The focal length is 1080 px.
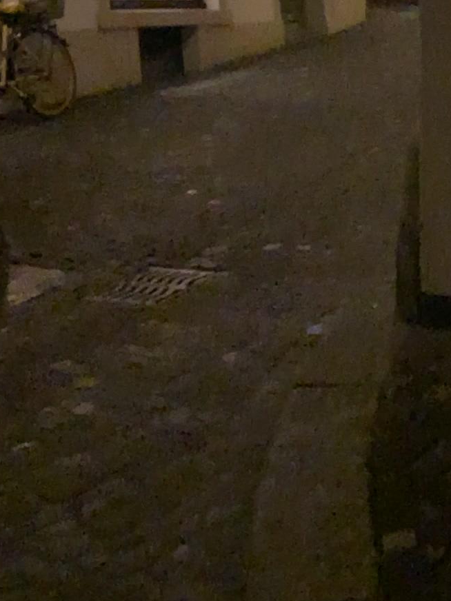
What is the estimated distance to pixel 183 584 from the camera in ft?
7.98

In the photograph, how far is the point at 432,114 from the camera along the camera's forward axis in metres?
3.54

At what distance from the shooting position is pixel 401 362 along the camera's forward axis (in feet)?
11.3

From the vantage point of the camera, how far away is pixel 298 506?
2.59 metres

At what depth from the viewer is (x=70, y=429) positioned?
10.8 ft

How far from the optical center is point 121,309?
4398 millimetres

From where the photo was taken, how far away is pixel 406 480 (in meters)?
2.64

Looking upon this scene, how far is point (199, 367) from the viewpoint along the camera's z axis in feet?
12.0

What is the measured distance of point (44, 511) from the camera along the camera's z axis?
282 cm
